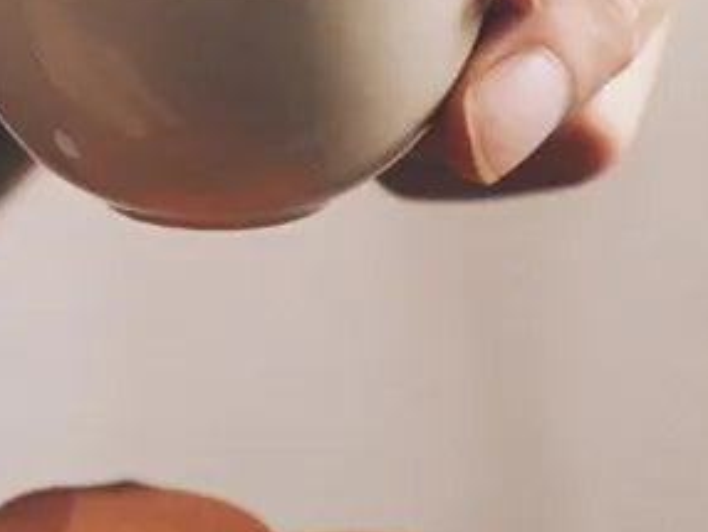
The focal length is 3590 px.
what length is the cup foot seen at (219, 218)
2.9cm
